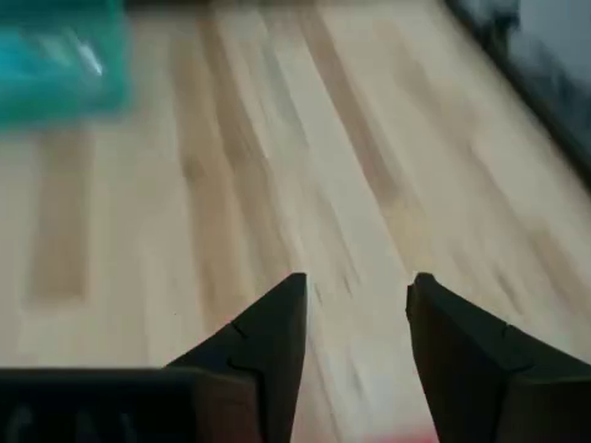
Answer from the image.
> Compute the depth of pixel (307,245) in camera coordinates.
approx. 370 millimetres
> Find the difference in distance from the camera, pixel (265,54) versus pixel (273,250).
approx. 168 millimetres
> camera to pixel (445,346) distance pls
approx. 79 millimetres
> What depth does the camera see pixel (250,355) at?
approx. 63 millimetres
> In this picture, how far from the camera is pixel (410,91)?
approx. 496 millimetres
